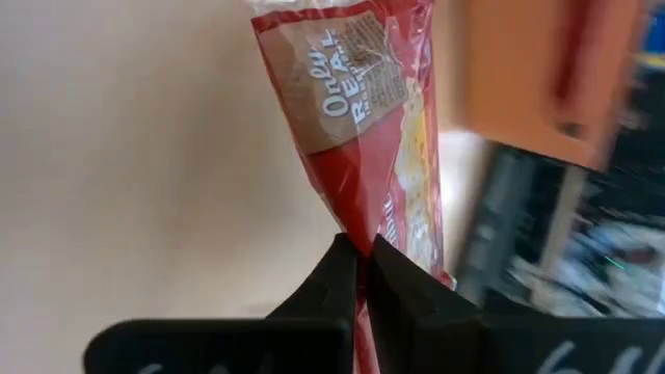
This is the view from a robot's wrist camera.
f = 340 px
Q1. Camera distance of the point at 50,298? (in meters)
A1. 0.10 meters.

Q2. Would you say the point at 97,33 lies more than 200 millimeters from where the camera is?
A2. Nope.

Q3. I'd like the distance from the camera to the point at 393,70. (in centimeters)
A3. 11 centimeters.

